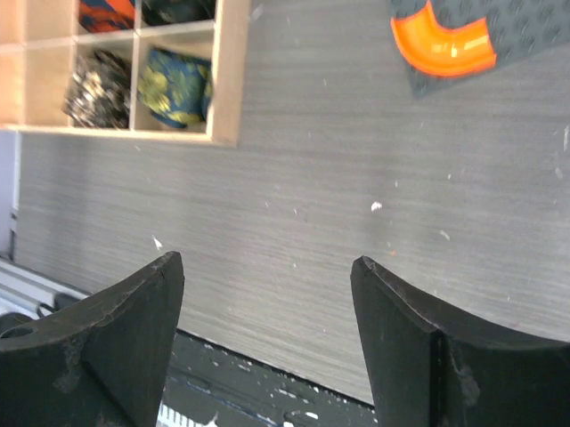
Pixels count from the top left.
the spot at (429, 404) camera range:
78 millimetres
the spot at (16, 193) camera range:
623 millimetres
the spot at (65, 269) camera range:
574 millimetres
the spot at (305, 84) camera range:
388 millimetres
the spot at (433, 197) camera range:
340 millimetres
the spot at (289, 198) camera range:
402 millimetres
